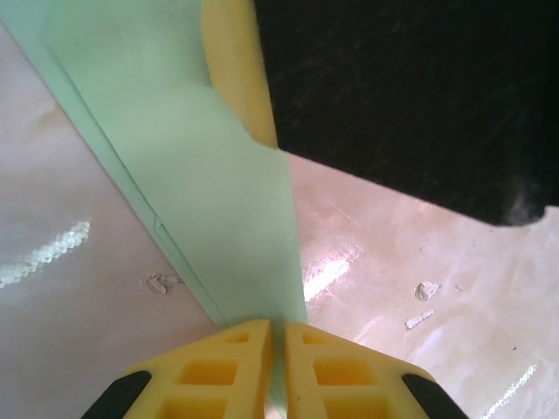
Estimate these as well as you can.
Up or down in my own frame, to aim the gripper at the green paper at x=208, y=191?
You'd move up.
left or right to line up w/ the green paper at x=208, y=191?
Left.
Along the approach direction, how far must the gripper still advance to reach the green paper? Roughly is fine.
Roughly 1 centimetre.
